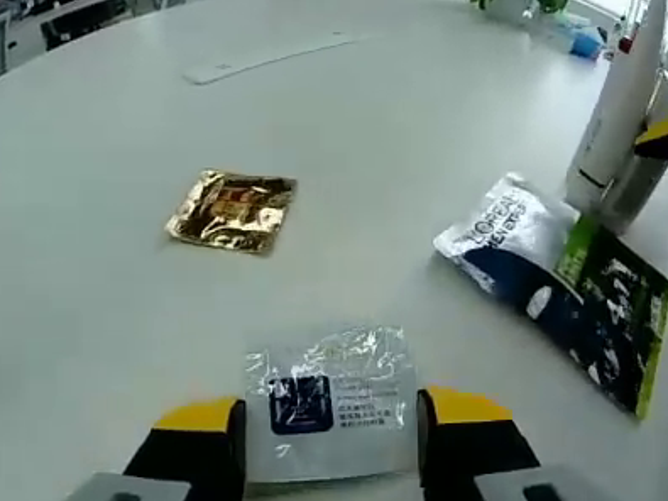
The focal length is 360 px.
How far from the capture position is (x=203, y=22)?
0.52 meters

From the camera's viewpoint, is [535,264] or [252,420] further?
[535,264]

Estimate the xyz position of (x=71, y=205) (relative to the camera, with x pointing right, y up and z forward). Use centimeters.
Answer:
(-18.4, 2.9, 20.1)

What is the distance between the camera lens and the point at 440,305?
6.64 inches

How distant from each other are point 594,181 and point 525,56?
45.1 cm

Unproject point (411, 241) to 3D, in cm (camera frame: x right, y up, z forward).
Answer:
(4.3, 0.5, 19.5)

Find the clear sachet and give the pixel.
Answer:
[327, 401]

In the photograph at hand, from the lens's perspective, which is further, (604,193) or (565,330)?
(604,193)

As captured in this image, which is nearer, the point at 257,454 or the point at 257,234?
the point at 257,454

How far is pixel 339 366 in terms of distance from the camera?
0.430 ft

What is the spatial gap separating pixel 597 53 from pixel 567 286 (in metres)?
0.85

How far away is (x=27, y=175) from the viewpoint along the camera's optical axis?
0.22 meters

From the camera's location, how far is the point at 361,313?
164 millimetres

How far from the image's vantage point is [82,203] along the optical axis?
0.20 meters

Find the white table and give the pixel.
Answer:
(36, 264)

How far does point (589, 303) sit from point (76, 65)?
0.70m

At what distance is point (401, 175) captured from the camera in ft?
0.77

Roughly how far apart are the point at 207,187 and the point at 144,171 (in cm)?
5.9

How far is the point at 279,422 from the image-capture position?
0.12 meters
